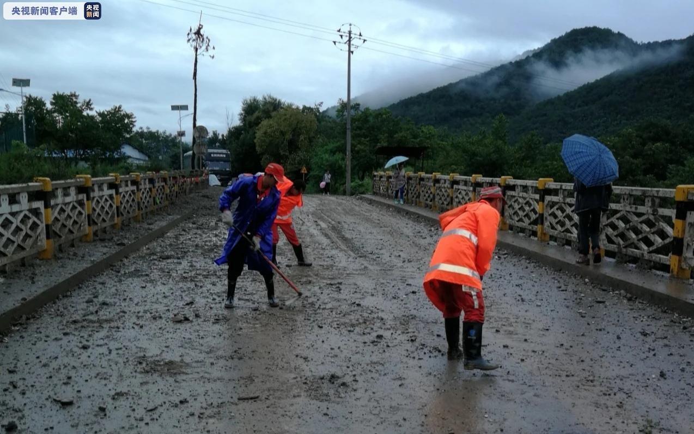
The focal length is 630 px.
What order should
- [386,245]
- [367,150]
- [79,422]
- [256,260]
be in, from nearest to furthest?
[79,422]
[256,260]
[386,245]
[367,150]

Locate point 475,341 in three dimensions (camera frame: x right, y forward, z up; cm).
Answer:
(97, 478, -94)

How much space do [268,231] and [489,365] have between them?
10.7ft

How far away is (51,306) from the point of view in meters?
7.00

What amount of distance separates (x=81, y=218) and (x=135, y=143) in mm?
59315

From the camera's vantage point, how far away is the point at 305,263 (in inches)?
393

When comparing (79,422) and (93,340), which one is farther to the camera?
(93,340)

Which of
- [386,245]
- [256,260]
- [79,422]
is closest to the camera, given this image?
[79,422]

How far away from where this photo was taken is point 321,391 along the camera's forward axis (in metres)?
4.34

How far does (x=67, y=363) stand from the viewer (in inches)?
193

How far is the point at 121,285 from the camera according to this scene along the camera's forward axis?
8305 millimetres

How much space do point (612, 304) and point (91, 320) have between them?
227 inches

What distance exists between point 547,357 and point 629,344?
1.00m

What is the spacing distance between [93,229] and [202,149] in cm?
2264

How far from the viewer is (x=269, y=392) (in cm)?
431

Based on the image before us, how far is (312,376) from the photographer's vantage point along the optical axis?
4652mm

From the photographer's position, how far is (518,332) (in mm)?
6043

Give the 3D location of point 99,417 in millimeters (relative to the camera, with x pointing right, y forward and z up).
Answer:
(-1501, 3832, -1217)

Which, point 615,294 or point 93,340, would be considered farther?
point 615,294

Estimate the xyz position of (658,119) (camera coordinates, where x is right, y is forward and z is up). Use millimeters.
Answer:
(18167, 36875, 5674)

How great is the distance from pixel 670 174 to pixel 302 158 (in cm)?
4171

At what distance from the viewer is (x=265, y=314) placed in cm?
668
